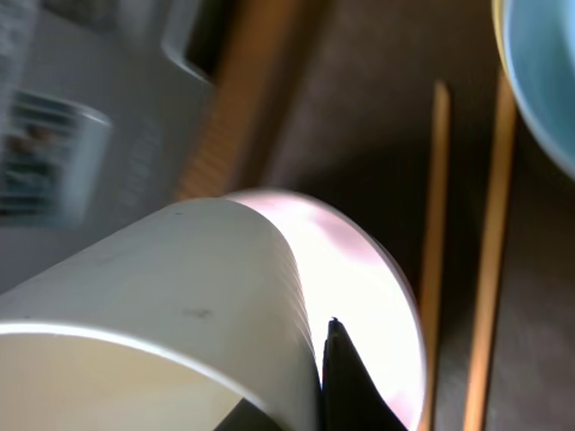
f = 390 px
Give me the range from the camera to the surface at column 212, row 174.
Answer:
approximately 0.212 metres
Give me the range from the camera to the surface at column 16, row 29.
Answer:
approximately 0.151 metres
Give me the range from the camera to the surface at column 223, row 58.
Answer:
approximately 0.205 metres
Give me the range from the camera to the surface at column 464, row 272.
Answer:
approximately 0.152 metres
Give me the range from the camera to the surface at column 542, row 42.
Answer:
approximately 0.131 metres
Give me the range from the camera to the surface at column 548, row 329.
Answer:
approximately 0.140 metres
